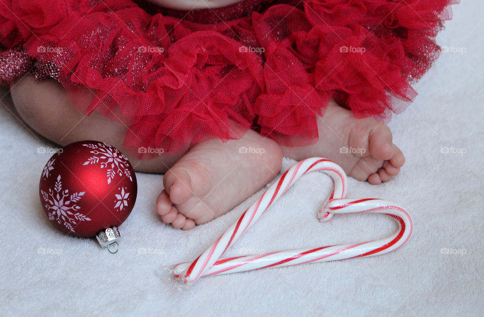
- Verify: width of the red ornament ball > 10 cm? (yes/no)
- no
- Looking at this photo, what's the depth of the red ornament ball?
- about 42.2 cm
